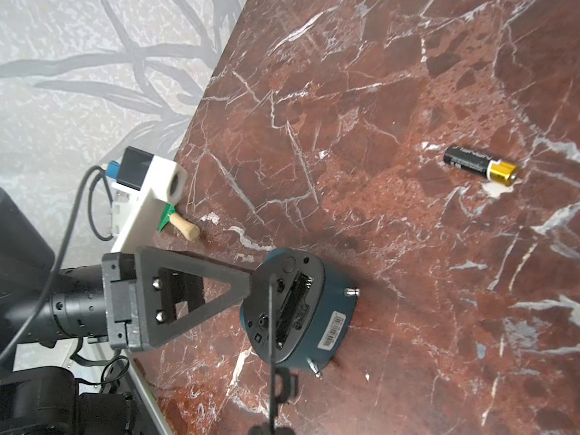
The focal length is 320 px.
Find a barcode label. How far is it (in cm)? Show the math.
Position in the image: (337, 319)
Edges: (324, 349), (341, 312)
Apparent span = √((341 - 324)² + (349 - 312)²) = 41 px
Real span ≈ 3.0 cm
Depth = focal length × real span / apparent span = 320 × 3.0 / 41 = 23.4 cm
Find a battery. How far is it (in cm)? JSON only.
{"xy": [497, 170], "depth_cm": 21.3}
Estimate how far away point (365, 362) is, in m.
0.246
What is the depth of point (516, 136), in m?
0.225
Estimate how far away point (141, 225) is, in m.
0.262
